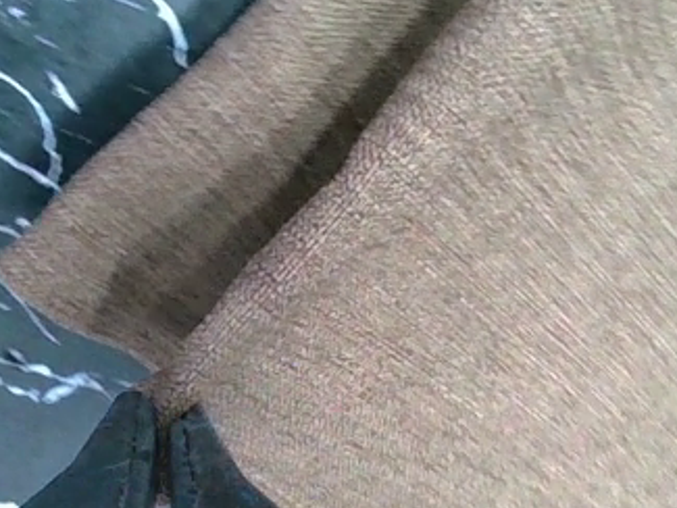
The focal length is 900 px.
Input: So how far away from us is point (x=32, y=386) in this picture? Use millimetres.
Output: Roughly 169 millimetres from the viewpoint.
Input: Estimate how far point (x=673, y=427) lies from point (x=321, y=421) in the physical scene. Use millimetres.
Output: 84 millimetres or so.
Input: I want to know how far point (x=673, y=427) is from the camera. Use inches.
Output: Looks like 8.5 inches.
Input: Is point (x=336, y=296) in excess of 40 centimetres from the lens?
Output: no
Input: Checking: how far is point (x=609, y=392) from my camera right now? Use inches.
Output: 8.1 inches, roughly.
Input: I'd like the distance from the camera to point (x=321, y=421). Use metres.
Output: I'd say 0.184 metres.
